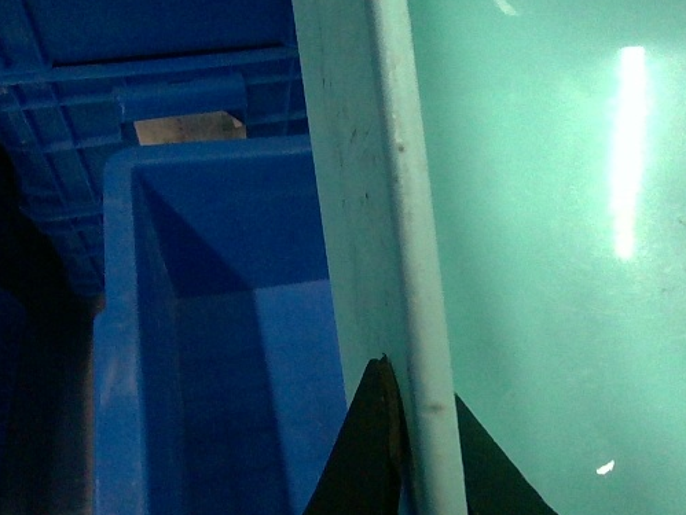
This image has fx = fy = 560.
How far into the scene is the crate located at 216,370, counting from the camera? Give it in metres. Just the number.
0.460
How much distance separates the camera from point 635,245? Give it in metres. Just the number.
0.189
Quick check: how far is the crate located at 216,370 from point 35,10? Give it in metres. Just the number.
0.291
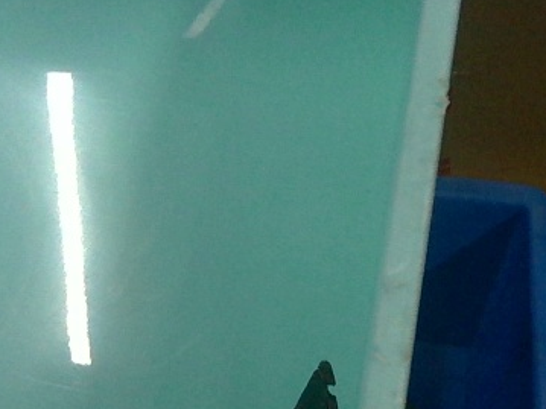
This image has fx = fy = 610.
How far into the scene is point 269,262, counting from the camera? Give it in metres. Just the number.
0.165
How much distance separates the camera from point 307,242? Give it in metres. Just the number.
0.165
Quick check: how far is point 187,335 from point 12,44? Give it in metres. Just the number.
0.111
